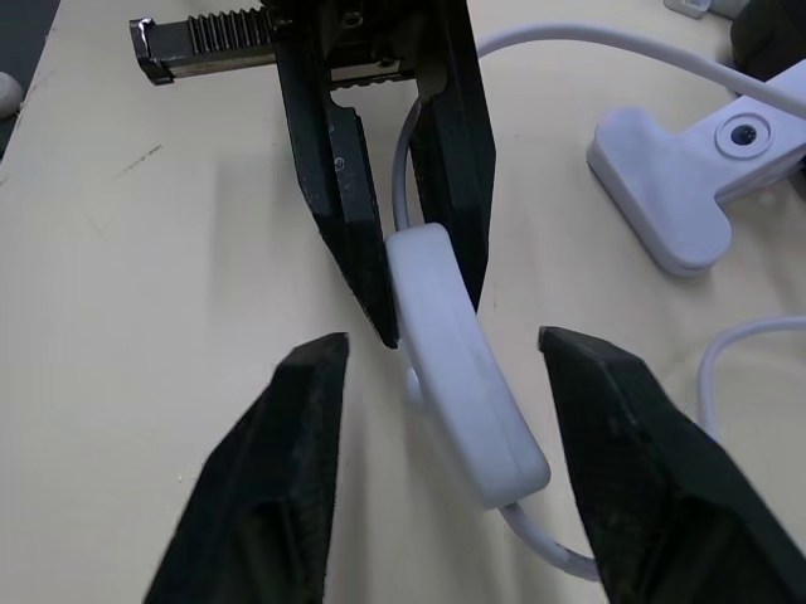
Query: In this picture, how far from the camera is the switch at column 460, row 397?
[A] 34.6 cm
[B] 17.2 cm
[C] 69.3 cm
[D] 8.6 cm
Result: D
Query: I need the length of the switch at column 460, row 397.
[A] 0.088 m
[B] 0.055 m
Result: B
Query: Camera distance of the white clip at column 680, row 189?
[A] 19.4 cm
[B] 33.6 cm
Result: A
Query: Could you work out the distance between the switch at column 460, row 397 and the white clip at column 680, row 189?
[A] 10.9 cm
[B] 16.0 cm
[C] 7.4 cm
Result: B
